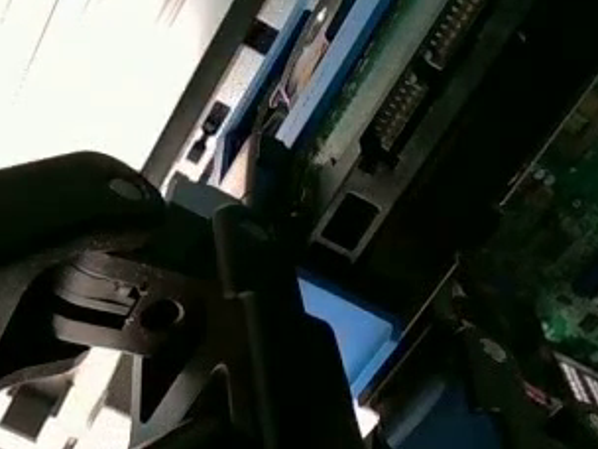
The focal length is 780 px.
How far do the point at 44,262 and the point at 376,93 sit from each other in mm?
63

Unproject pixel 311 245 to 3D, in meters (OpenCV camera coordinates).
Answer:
(0.002, 0.004, 0.130)

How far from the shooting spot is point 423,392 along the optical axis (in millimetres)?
127

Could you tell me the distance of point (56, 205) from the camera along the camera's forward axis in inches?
3.89

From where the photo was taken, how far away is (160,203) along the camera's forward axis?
0.112 meters

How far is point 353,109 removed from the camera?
0.139 metres

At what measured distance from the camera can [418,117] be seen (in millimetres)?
124

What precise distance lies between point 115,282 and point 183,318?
11 mm

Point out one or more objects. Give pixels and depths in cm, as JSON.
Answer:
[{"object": "disk", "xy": [425, 22], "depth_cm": 12.4}]

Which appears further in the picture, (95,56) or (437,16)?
(95,56)

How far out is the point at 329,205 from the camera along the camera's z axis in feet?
0.420

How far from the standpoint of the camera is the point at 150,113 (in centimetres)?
47.6

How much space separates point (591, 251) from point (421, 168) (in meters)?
0.400

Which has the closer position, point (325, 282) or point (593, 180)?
point (325, 282)

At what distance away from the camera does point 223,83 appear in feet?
0.975

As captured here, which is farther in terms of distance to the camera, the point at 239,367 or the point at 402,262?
the point at 402,262

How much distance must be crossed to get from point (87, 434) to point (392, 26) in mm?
514

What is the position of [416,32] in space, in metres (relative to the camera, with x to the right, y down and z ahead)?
(0.019, -0.030, 0.126)
